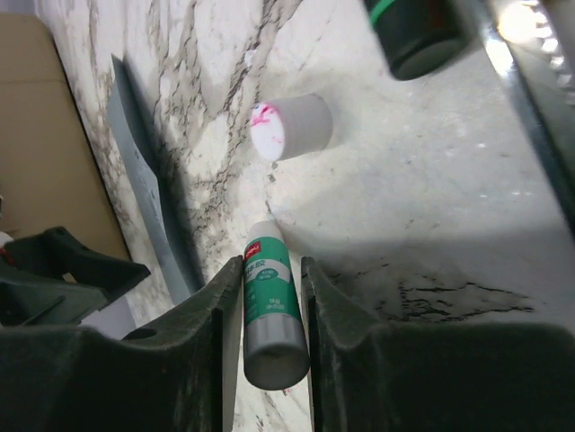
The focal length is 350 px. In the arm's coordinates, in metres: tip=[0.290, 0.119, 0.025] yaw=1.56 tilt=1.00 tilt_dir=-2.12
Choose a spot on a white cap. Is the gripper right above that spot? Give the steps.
White cap: at (292, 129)
Going straight down, the gripper lands at: (302, 254)
Error right in the picture ~ 0.017 m, after correcting for the viewing angle (in raw pixels, the point is left of the landing spot)
Error up in the picture ~ 0.058 m
Picture right, in the arm's axes = (cos(yaw), sin(yaw)) = (cos(1.56), sin(1.56)) = (0.011, 1.000)
Picture up, in the arm's axes = (-sin(yaw), cos(yaw)) = (-1.000, 0.011)
Move = error right * picture right + error up * picture up = 0.017 * (0.011, 1.000) + 0.058 * (-1.000, 0.011) = (-0.058, 0.018) m
Goal = tip + move = (0.290, 0.119) + (-0.058, 0.018) = (0.232, 0.137) m
Distance to move = sqrt((-0.058)**2 + 0.018**2) = 0.061 m
Lined up (within 0.02 m)? 0.061 >= 0.02, so no
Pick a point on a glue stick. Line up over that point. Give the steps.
Glue stick: at (270, 310)
Going straight down, the gripper lands at: (302, 254)
Error right in the picture ~ 0.032 m, after correcting for the viewing angle (in raw pixels, the point is left of the landing spot)
Error up in the picture ~ 0.007 m, after correcting for the viewing angle (in raw pixels, the point is below the landing spot)
Picture right, in the arm's axes = (cos(yaw), sin(yaw)) = (cos(1.56), sin(1.56)) = (0.011, 1.000)
Picture up, in the arm's axes = (-sin(yaw), cos(yaw)) = (-1.000, 0.011)
Move = error right * picture right + error up * picture up = 0.032 * (0.011, 1.000) + 0.007 * (-1.000, 0.011) = (-0.007, 0.032) m
Goal = tip + move = (0.290, 0.119) + (-0.007, 0.032) = (0.283, 0.151) m
Distance to move = sqrt((-0.007)**2 + 0.032**2) = 0.033 m
Lined up already (within 0.02 m)? 0.033 >= 0.02, so no
